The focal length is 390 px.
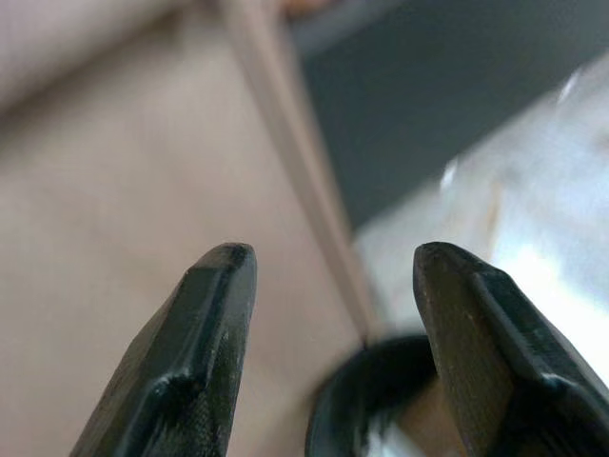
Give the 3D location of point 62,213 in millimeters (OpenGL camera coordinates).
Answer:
(-110, 6, -172)

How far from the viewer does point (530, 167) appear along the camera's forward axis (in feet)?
2.98

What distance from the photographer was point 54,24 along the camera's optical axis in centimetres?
12.9

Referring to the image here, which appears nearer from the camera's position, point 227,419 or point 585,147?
point 227,419

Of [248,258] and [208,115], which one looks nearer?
[248,258]

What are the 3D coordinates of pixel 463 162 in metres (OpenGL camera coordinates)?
(0.354, 0.148, -0.875)

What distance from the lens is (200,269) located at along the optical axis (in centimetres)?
7.8

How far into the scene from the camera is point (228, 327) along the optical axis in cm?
7.2

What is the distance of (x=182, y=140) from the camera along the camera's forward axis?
0.18 meters

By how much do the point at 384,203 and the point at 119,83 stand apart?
0.71 metres

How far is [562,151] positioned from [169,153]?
39.48 inches

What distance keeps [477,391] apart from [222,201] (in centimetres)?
17.6

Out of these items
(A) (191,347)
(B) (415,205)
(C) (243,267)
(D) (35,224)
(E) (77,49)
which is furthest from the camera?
(B) (415,205)

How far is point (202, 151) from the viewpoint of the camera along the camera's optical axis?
0.643ft

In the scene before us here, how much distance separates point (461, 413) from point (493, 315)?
2.5 cm

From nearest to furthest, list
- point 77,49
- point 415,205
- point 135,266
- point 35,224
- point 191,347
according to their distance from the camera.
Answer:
point 191,347 → point 77,49 → point 35,224 → point 135,266 → point 415,205

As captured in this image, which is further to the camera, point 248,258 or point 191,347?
point 248,258

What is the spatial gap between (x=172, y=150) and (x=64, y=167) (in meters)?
0.05

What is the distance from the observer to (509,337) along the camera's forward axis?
61 millimetres

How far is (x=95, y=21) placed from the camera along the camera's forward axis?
13.5cm

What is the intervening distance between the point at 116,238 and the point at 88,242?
0.041ft

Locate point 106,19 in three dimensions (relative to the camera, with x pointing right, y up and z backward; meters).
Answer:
(-0.072, 0.074, -0.137)

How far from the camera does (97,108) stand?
0.15 m
